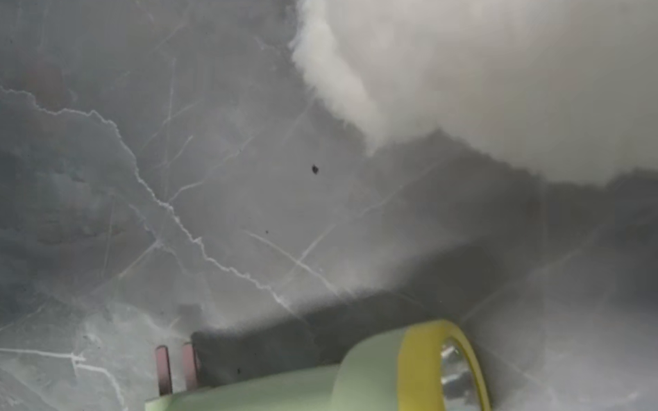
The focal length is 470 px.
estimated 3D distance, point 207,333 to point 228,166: 0.063 meters
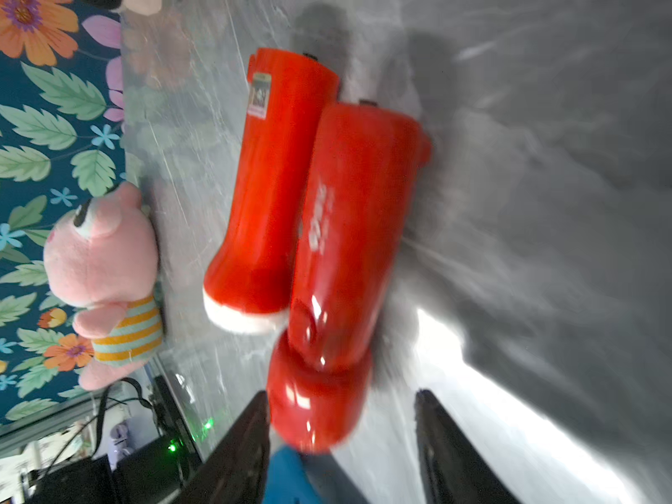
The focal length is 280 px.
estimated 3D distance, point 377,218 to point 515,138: 0.047 meters
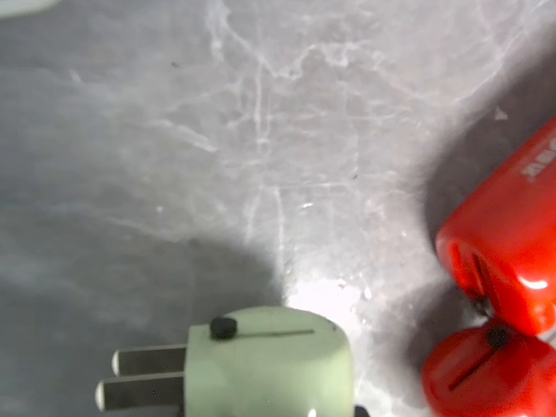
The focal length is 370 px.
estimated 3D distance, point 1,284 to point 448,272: 0.123 meters
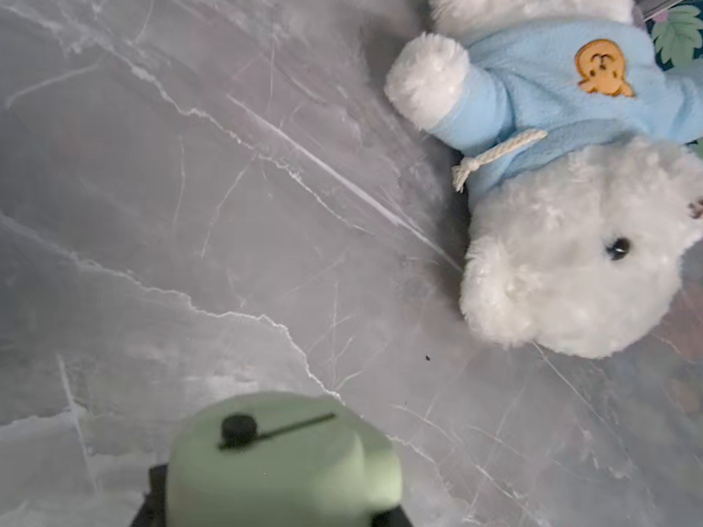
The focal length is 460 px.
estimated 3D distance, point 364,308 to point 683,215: 0.159 meters
